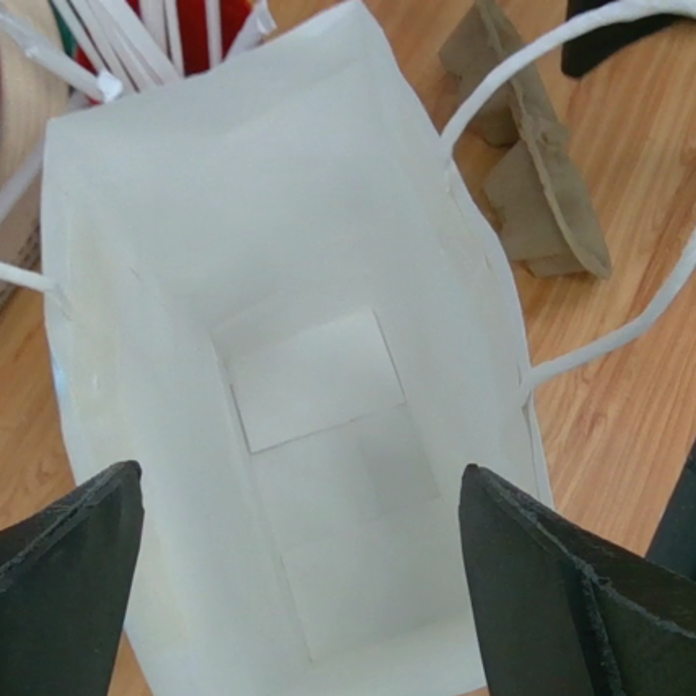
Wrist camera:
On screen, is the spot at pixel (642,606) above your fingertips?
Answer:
Nope.
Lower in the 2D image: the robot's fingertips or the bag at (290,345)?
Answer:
In the 2D image, the robot's fingertips appear lower than the bag at (290,345).
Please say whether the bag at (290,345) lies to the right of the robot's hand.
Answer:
nope
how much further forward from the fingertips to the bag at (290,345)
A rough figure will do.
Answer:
Close to 25 centimetres.
